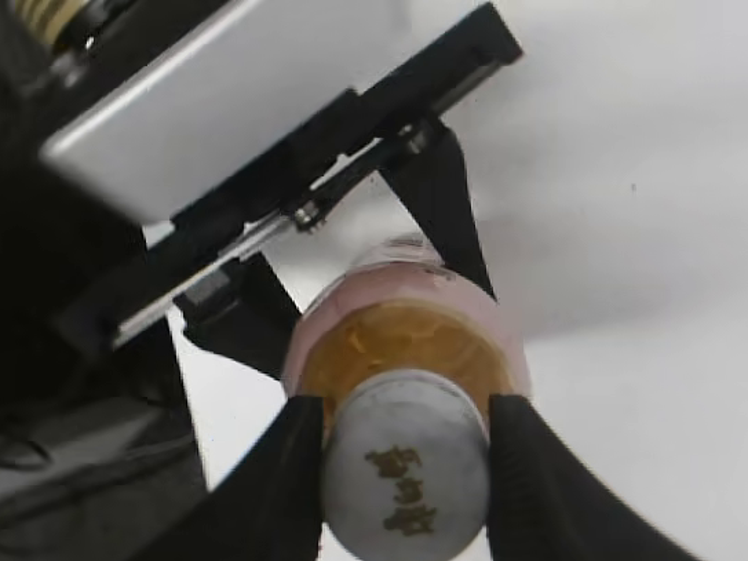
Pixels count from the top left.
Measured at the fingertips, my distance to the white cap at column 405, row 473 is 12 mm.
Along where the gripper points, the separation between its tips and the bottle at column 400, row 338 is 31 mm.
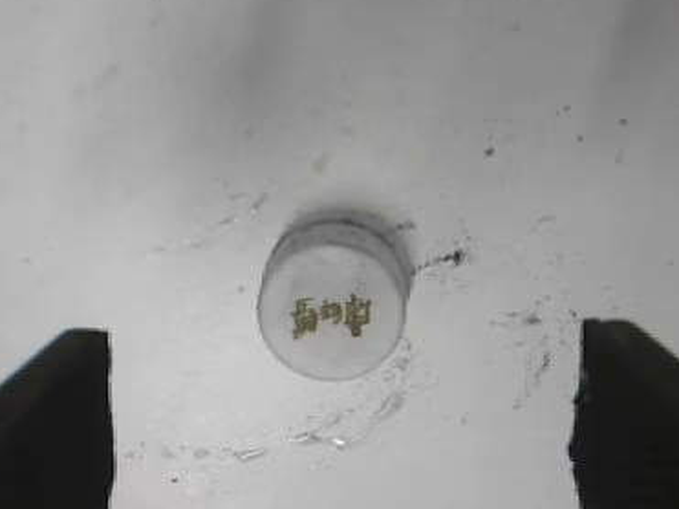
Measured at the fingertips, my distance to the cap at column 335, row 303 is 48 mm.
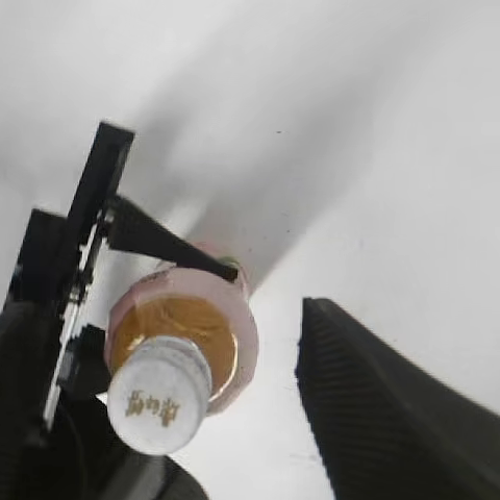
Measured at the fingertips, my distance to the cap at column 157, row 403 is 38 mm.
